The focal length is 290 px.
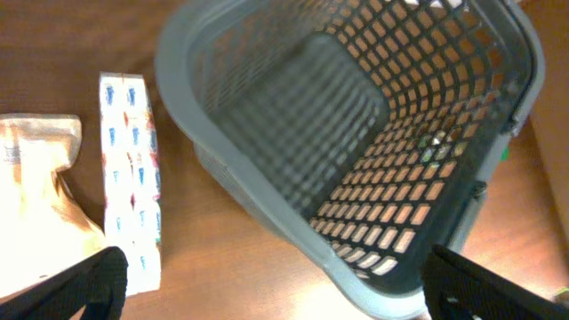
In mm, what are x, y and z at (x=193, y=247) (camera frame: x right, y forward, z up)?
(-138, 432, -130)

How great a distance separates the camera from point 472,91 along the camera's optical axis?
17.81 inches

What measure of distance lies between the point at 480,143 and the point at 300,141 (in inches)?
10.46

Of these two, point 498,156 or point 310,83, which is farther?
point 310,83

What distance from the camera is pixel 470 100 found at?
43.6cm

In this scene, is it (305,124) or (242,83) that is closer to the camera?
(242,83)

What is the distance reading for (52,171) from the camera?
36.8cm

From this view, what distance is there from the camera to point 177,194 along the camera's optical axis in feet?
1.430

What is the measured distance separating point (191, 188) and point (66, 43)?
0.280 metres

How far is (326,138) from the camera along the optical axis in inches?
20.85

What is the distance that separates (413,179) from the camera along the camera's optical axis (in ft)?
1.229

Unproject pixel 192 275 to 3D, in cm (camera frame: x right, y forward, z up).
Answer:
(-13.8, 42.4, -16.9)

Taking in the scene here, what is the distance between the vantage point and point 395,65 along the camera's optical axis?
0.561 meters

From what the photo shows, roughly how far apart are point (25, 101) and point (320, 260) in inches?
17.32

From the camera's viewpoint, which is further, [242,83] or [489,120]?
[242,83]

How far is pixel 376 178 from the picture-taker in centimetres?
44.7

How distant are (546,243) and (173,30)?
1.020m
